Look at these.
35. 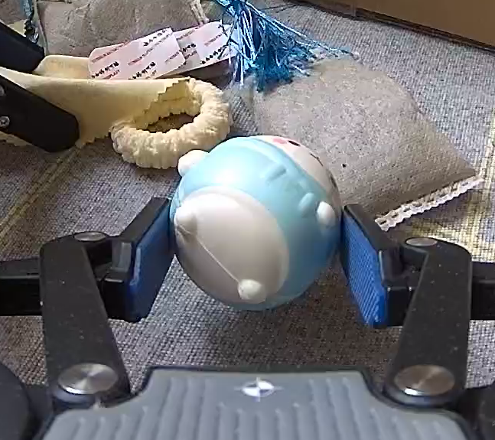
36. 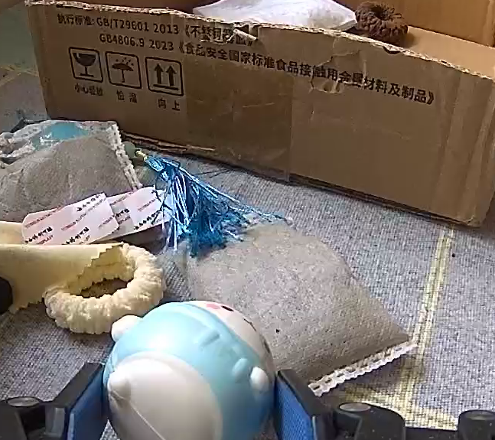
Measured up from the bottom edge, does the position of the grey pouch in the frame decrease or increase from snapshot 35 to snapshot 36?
Decrease

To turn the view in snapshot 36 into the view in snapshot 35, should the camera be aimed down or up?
Down

